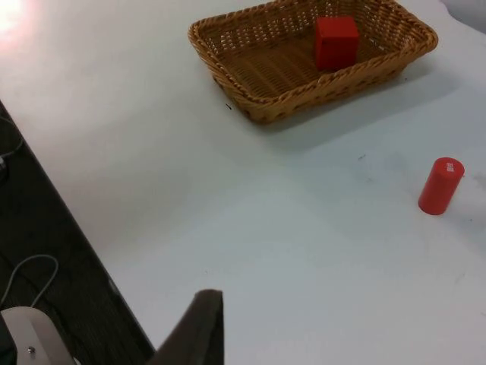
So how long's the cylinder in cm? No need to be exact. 6cm
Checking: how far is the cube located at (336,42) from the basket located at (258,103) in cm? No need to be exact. 15cm
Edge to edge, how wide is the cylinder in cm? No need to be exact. 3cm
